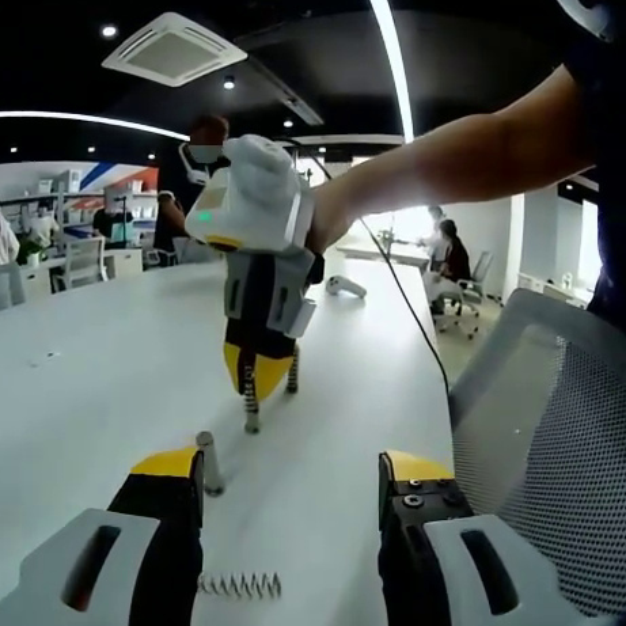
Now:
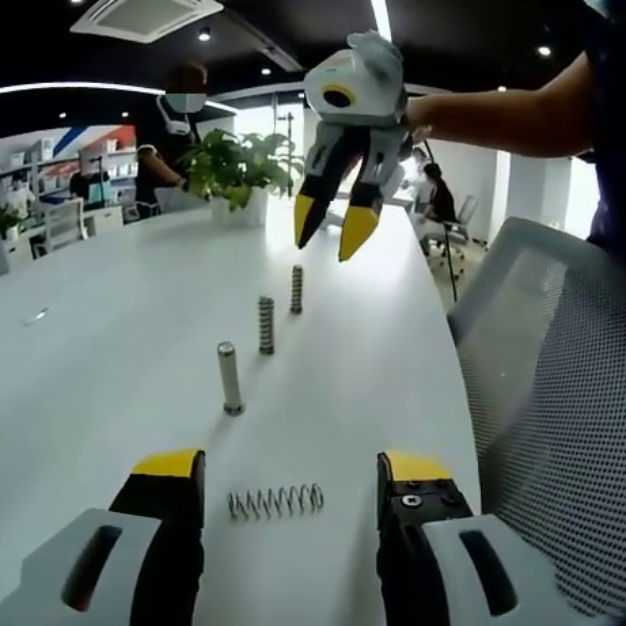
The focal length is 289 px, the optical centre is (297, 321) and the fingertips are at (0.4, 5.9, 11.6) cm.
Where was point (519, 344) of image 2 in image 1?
[517, 420]
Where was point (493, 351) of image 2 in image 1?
[492, 425]
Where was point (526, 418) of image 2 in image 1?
[520, 489]
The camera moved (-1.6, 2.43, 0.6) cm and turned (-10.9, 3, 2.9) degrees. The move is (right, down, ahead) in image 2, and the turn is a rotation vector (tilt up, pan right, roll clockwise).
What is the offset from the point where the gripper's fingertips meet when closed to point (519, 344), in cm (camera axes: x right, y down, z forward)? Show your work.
Same point in image 1: (517, 420)
Lens distortion: too large to triangulate
Estimated depth ~ 22.5 cm
Right of the camera ~ 22.2 cm
Down from the camera ~ 2.2 cm
Offset = (right, down, depth) - fingertips = (22.2, 2.2, 22.5) - (0.4, 5.9, 11.6) = (21.8, -3.7, 10.9) cm
Between the fingers? no
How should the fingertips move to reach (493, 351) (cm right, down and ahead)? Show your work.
Same point in image 1: (492, 425)
Lens distortion: too large to triangulate
Estimated depth ~ 25.4 cm
Right of the camera ~ 20.8 cm
Down from the camera ~ 3.1 cm
Offset = (right, down, depth) - fingertips = (20.8, 3.1, 25.4) - (0.4, 5.9, 11.6) = (20.4, -2.8, 13.8) cm
Between the fingers? no
